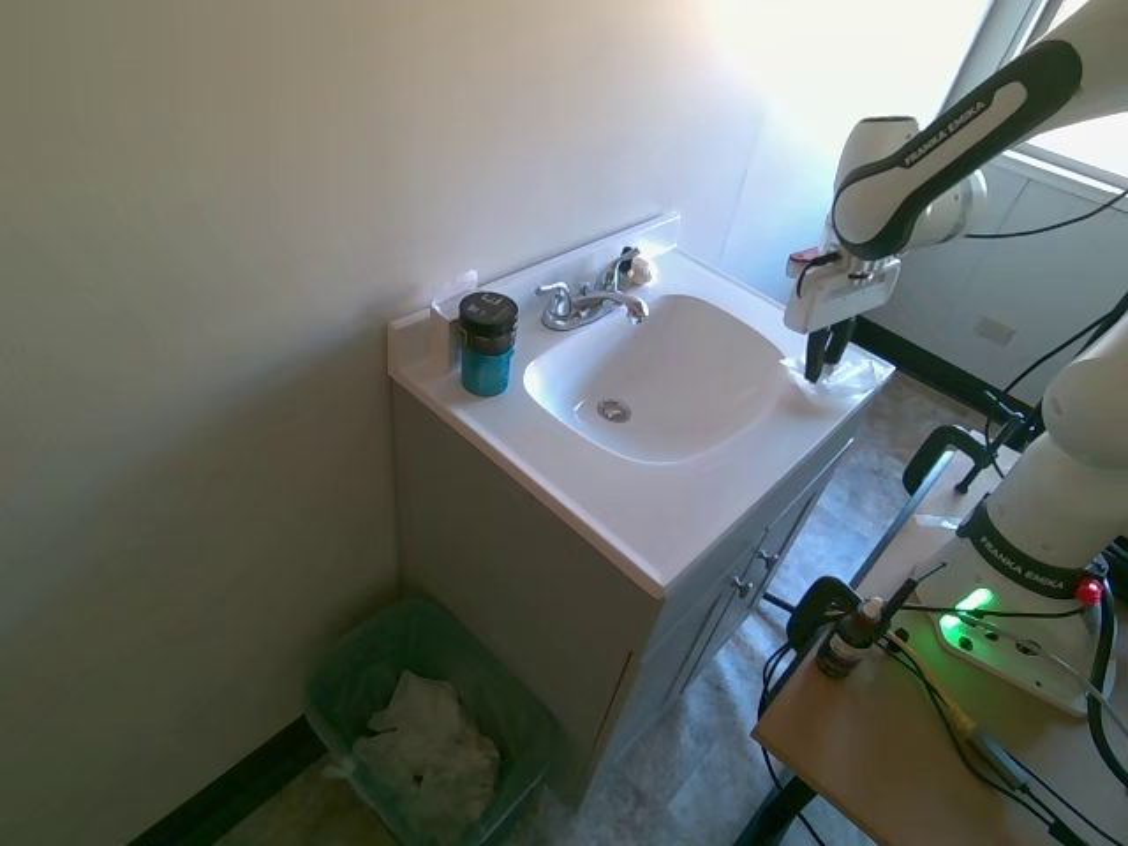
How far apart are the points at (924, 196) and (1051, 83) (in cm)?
12.9
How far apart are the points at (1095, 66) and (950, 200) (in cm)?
17.2
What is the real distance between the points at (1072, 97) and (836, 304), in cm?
34.5
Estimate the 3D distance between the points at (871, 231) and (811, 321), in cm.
17.3
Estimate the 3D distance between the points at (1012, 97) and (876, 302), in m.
0.37
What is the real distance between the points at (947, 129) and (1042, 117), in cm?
7.5
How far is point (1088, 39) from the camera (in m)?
0.56
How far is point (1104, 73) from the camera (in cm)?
56.2
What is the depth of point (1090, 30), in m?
0.56
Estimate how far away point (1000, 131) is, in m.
0.61
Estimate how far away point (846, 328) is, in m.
0.95
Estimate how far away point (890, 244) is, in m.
0.72
